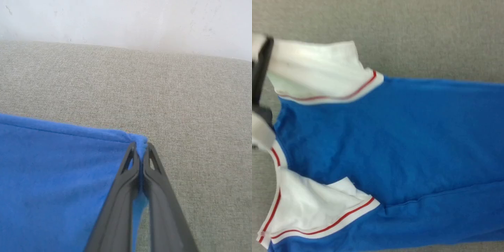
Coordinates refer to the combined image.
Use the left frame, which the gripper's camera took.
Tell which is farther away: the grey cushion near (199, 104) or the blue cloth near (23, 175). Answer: the grey cushion
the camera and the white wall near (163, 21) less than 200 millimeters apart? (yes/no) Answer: no
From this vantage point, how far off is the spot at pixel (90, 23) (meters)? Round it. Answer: ~0.39 meters
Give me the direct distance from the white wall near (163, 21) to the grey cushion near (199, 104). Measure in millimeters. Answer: ~230 millimeters
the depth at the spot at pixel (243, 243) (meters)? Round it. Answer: ~0.15 meters
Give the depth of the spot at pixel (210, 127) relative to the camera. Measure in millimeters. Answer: ~208 millimeters
